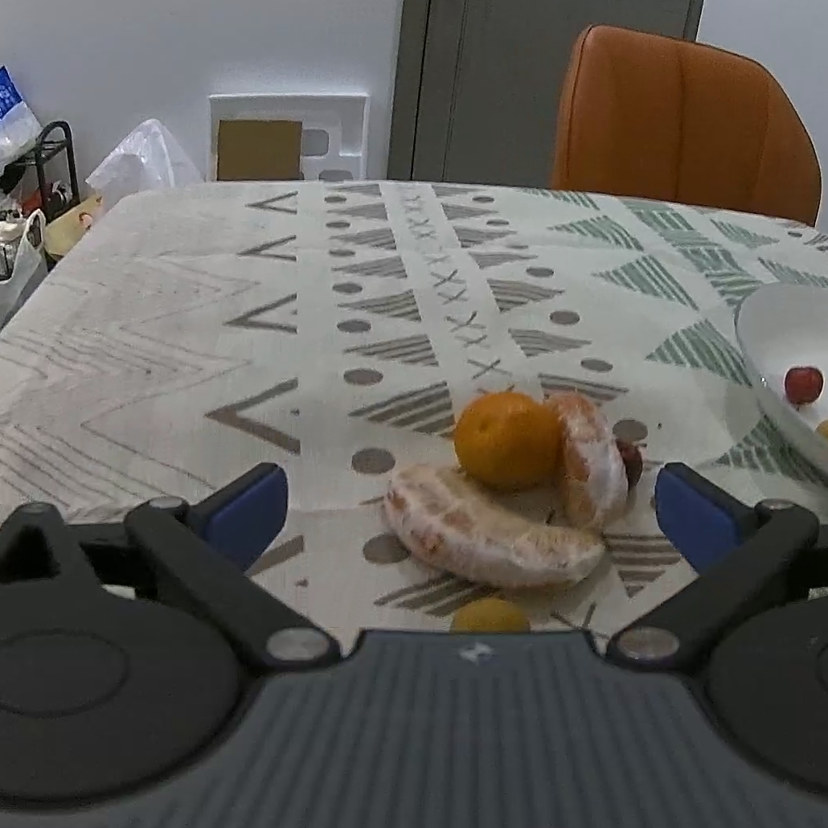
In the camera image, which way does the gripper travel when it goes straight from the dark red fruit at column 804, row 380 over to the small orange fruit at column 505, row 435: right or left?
left
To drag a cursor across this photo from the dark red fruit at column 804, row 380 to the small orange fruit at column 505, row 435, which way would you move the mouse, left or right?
left
